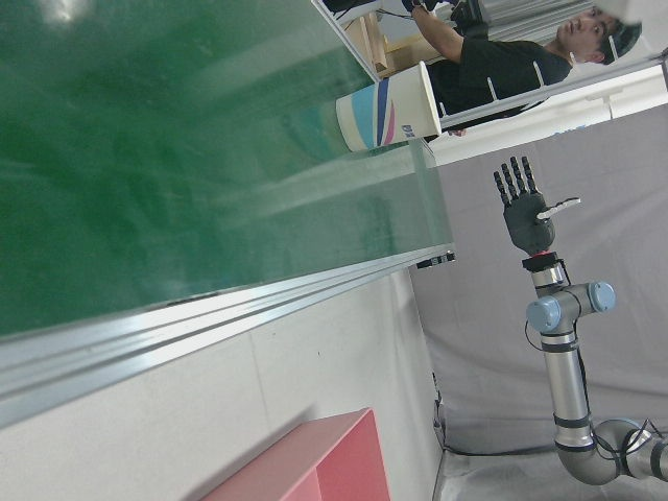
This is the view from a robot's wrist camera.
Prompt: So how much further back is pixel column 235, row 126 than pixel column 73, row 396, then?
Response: 11.5 cm

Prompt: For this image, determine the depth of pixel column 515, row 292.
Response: 158.4 cm

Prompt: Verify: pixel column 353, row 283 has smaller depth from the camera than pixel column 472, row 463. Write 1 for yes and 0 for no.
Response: 1

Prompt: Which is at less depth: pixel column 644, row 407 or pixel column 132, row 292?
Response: Pixel column 132, row 292

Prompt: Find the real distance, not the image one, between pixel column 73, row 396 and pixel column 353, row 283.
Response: 25.9 cm

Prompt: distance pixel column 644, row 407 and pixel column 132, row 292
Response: 171.6 cm

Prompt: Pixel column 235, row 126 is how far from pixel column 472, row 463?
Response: 150.5 cm

